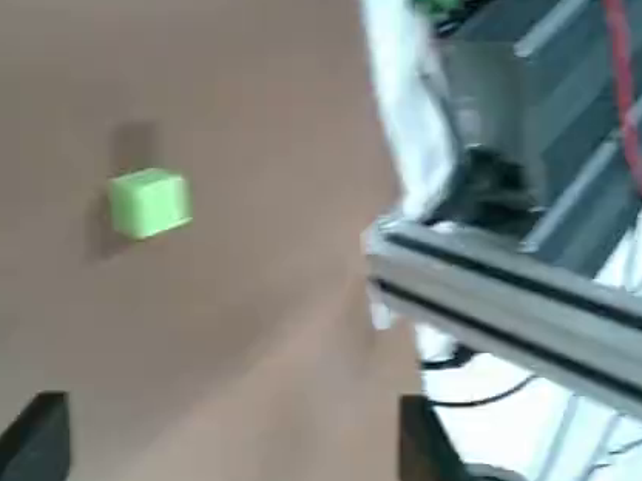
Going 31 millimeters along the direction the fingers point: short of the green cube at pixel (147, 207) still? -> Yep.
Check whether the green cube at pixel (147, 207) lies right of the TCP. -> Nope.
Is it an upward or downward move in the gripper's image to point at the green cube at pixel (147, 207)? -> Up.
